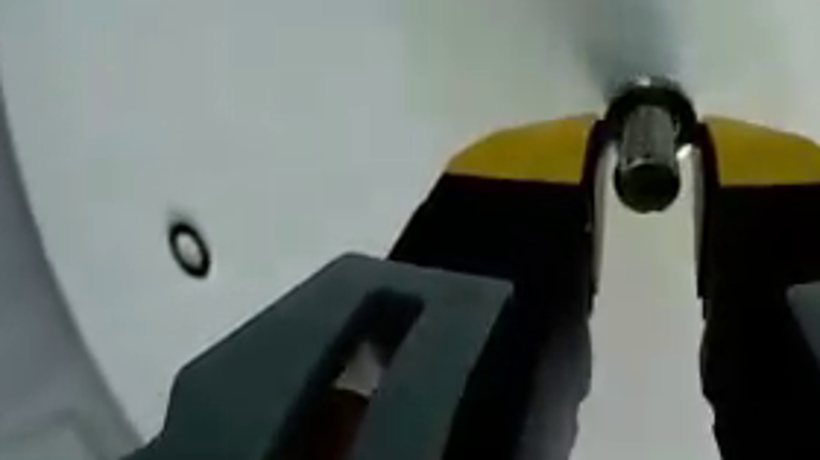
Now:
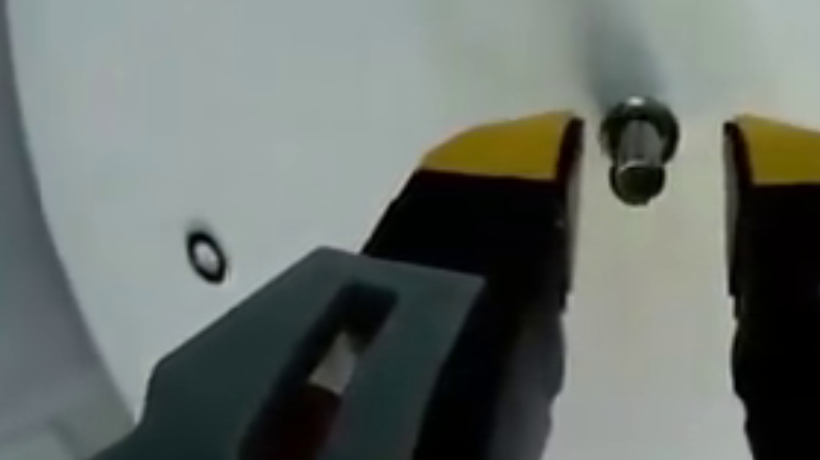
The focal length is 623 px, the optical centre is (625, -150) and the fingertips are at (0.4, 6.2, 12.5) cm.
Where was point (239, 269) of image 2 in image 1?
[220, 263]
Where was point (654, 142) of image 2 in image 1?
[668, 126]
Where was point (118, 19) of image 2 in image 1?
out of view
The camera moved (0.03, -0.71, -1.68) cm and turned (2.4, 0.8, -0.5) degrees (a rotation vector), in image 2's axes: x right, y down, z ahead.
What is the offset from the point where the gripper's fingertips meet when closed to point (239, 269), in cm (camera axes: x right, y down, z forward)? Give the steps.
Same point in image 1: (220, 263)
Lens distortion: too large to triangulate
Depth by eye ≈ 13.6 cm
Right of the camera ≈ -12.3 cm
Down from the camera ≈ 13.4 cm
From the fingertips = (right, down, depth) - fingertips = (-12.3, 13.4, 13.6) - (0.4, 6.2, 12.5) = (-12.7, 7.2, 1.1) cm
Between the fingers? no
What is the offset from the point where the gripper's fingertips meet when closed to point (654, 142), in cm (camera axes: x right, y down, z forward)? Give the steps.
Same point in image 1: (668, 126)
Lens distortion: too large to triangulate
Depth by eye ≈ 13.9 cm
Right of the camera ≈ 0.7 cm
Down from the camera ≈ 7.0 cm
From the fingertips = (right, down, depth) - fingertips = (0.7, 7.0, 13.9) - (0.4, 6.2, 12.5) = (0.3, 0.8, 1.4) cm
Between the fingers? maybe
